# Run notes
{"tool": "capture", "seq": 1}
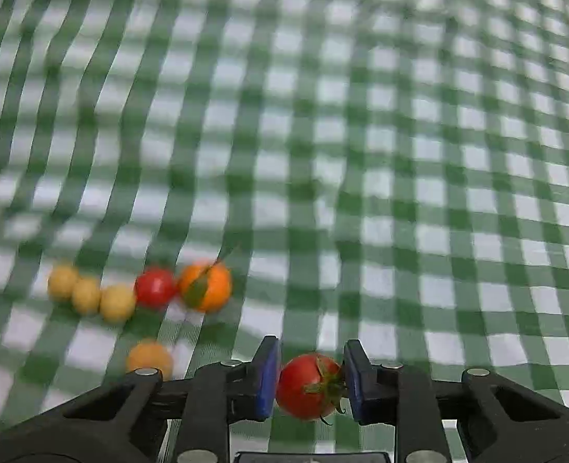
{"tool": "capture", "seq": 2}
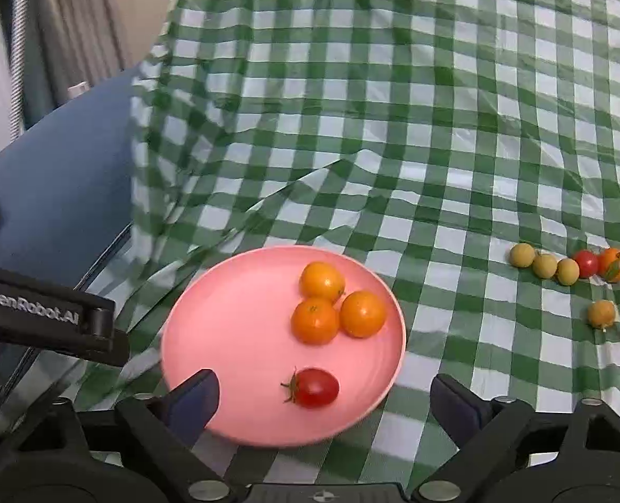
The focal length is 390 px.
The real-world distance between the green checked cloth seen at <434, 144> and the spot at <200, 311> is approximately 0.366 metres.
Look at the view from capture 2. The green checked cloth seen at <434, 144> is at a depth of 0.497 metres.
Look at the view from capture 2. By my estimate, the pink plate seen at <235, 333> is 0.330 metres from the camera.
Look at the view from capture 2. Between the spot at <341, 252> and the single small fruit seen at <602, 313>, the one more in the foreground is the single small fruit seen at <602, 313>.
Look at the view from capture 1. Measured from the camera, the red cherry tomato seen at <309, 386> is 0.126 metres away.
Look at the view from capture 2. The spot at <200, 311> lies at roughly 0.340 metres from the camera.
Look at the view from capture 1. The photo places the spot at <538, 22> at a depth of 0.457 metres.
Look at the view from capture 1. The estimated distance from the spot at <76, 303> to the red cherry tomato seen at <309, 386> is 0.204 metres.
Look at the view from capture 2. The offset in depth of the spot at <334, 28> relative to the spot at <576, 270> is 0.184 metres.
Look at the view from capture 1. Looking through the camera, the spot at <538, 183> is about 0.393 metres away.
